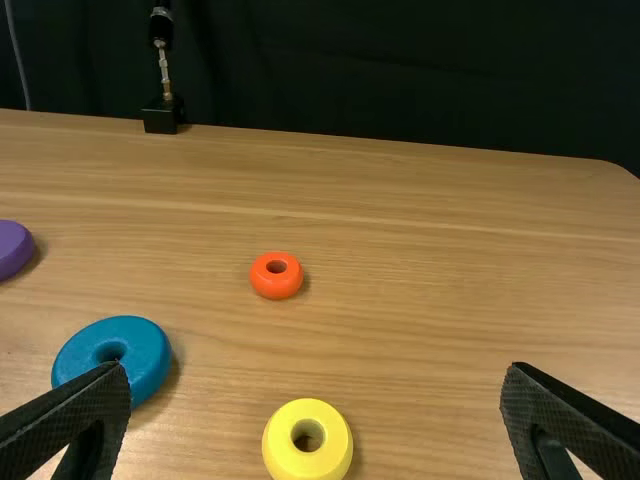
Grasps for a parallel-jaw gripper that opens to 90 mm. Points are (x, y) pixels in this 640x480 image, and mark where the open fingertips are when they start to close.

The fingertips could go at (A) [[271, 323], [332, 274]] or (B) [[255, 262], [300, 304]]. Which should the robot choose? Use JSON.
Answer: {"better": "B", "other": "slips"}

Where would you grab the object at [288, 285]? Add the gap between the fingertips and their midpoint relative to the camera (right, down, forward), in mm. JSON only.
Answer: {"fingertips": [[237, 281], [314, 283]], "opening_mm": 64, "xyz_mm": [-31, 34, 324]}

